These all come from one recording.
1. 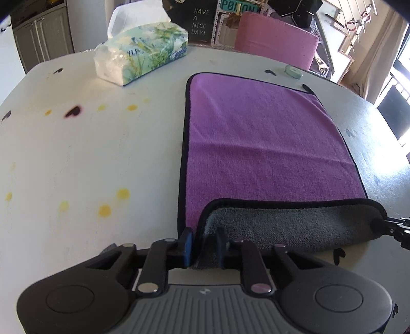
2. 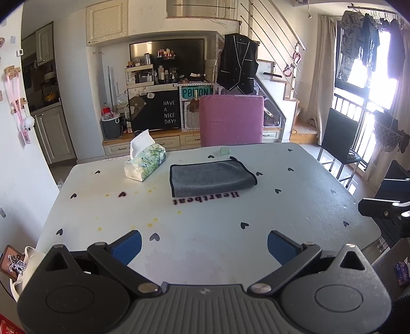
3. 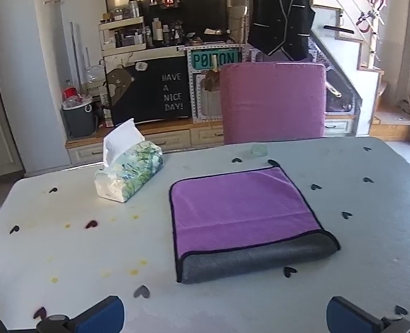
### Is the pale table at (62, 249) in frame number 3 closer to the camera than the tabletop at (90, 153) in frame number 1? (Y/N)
N

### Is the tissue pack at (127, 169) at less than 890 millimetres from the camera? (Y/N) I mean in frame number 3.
Y

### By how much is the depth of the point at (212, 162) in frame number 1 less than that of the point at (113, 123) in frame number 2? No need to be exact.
1882 millimetres

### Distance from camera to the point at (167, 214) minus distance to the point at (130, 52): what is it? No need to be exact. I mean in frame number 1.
-44 millimetres

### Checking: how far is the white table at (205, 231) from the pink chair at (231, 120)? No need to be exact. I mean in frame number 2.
1772 millimetres

